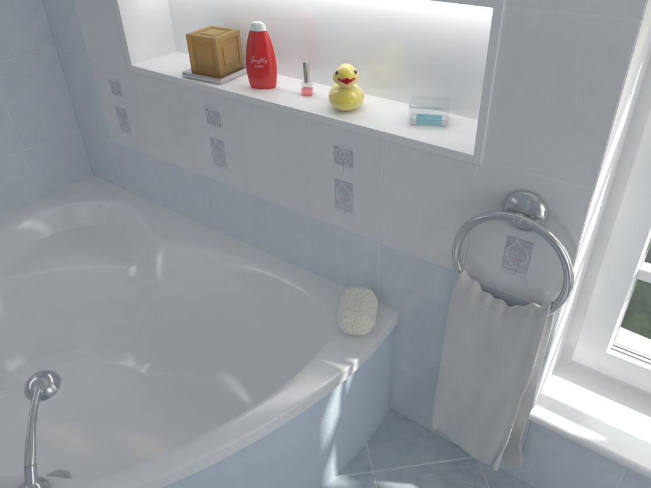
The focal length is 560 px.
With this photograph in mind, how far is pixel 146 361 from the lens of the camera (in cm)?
208

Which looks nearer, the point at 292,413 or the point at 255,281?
the point at 292,413

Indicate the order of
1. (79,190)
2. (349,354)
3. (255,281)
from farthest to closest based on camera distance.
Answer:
(79,190)
(255,281)
(349,354)

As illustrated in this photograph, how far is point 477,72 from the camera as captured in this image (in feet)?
4.56

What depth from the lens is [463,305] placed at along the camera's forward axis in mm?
1428

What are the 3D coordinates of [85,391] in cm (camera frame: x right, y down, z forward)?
(-86, 53, 202)

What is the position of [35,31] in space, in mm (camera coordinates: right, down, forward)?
(-1068, -784, 2079)

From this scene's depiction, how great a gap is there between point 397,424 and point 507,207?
3.07 feet

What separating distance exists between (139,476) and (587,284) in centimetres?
121

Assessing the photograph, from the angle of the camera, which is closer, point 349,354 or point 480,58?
point 480,58

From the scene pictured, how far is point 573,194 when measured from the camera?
119 cm

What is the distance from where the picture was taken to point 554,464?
159 cm

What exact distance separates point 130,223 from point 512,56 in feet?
5.28

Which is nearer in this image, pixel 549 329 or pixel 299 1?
pixel 549 329

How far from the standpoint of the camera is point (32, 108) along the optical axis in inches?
85.1

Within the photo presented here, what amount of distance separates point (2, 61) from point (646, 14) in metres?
2.02

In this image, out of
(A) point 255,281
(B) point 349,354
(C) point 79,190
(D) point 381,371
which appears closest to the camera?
(B) point 349,354

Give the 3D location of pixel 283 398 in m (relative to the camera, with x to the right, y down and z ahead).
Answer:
(-0.11, 0.39, 1.43)

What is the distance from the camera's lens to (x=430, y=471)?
1746mm

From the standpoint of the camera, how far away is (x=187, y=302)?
2.00 m

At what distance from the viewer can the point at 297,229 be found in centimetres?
179

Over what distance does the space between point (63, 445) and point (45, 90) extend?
4.32 ft

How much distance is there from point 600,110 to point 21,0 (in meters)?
1.95
